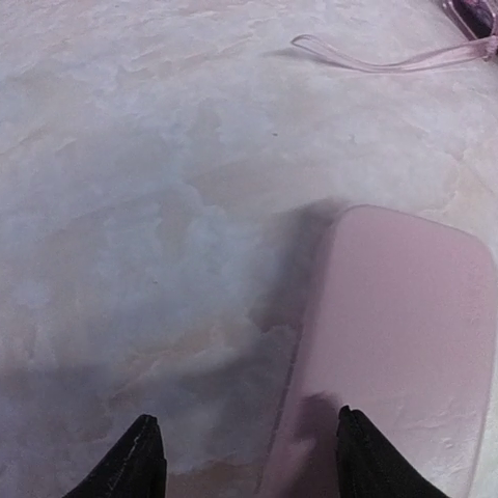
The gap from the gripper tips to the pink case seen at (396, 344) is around 5 centimeters.
